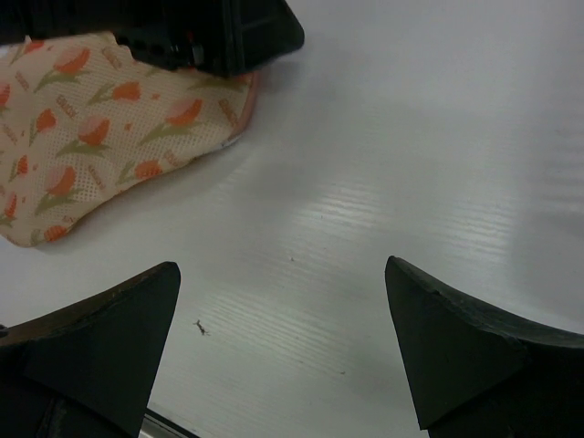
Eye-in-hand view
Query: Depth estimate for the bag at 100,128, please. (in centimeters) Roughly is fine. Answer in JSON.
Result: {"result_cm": 29}
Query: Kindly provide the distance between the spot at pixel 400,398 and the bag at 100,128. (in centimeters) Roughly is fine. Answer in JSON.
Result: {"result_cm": 30}
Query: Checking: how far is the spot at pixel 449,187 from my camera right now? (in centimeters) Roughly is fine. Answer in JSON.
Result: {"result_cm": 24}
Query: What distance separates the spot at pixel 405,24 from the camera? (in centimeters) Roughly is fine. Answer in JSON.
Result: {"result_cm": 27}
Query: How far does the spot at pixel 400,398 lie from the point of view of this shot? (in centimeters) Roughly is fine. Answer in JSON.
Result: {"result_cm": 23}
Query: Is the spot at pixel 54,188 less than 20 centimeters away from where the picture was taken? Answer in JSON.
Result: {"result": false}
